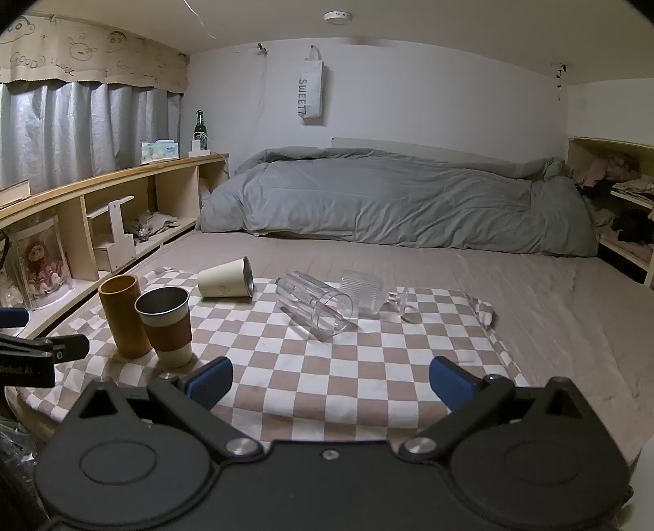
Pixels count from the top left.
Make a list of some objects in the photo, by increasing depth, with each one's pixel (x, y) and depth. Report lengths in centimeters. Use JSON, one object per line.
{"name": "cream tumbler cup", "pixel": [163, 312], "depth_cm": 36.1}
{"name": "brown bamboo cup", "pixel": [118, 295], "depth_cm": 36.9}
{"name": "checkered cloth", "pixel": [370, 381], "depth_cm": 41.1}
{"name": "cream tumbler cup", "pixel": [234, 278], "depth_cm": 57.7}
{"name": "tissue pack", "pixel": [160, 150], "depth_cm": 108.1}
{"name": "gray blanket", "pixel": [365, 195], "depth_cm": 122.1}
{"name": "white hanging bag", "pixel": [310, 96], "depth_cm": 128.0}
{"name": "green glass bottle", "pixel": [200, 133], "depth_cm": 139.8}

